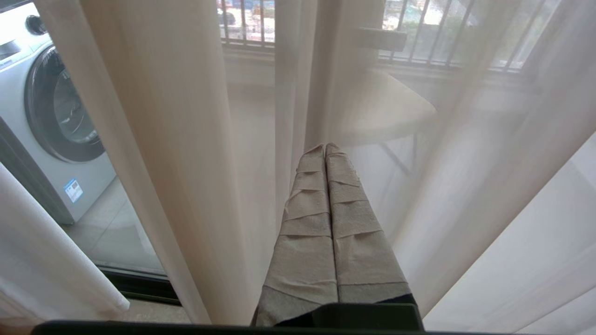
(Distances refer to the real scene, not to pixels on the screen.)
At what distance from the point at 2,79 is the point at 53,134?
8.39 inches

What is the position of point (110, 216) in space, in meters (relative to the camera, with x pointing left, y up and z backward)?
(0.837, -0.185, -1.301)

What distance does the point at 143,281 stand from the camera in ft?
3.43

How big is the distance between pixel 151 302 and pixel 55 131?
685mm

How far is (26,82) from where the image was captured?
36.70 inches

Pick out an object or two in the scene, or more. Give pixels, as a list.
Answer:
- sheers [466,186]

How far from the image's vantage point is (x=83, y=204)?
1.25 metres

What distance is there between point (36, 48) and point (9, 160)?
0.37m

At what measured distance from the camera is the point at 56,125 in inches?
40.79

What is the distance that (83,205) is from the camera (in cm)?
125.1

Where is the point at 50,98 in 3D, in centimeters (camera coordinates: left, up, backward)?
(85.4, 25.3, -100.4)

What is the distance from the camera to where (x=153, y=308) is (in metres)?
1.04

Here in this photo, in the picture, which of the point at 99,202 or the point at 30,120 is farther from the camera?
the point at 99,202

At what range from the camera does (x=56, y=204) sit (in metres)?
1.12

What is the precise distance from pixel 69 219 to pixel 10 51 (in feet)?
2.08

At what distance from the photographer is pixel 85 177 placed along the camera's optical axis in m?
1.23

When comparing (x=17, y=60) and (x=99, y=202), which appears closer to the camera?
(x=17, y=60)
